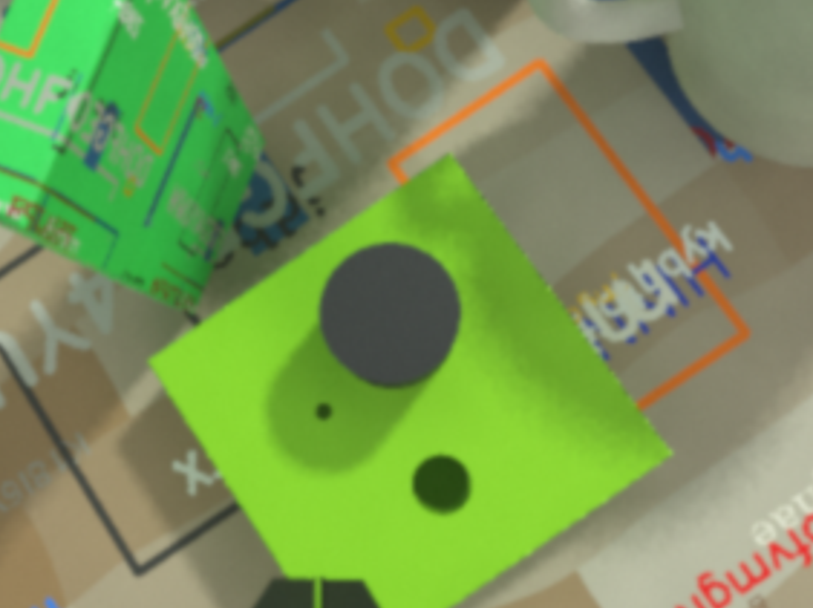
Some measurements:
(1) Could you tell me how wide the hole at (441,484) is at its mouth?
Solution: Approx. 1.4 cm
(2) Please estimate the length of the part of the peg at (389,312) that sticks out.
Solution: Approx. 2.7 cm
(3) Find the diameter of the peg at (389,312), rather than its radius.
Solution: Approx. 2.9 cm
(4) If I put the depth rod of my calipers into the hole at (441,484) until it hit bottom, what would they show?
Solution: Approx. 2.0 cm
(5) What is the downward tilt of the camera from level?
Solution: Approx. 82°
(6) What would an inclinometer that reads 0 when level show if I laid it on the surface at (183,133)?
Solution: Approx. 90°
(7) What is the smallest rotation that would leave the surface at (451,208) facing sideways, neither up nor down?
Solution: Approx. 90°
